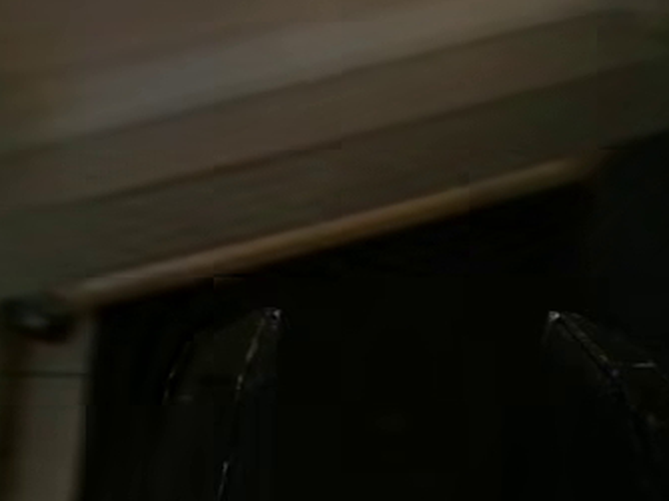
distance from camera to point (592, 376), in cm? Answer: 9.2 centimeters
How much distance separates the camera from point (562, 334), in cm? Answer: 9.9 centimeters
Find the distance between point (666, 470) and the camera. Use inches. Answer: 3.0 inches
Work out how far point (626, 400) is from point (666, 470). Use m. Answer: 0.010 meters
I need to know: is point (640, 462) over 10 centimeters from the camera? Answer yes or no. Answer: No
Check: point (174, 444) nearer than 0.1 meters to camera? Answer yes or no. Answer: Yes
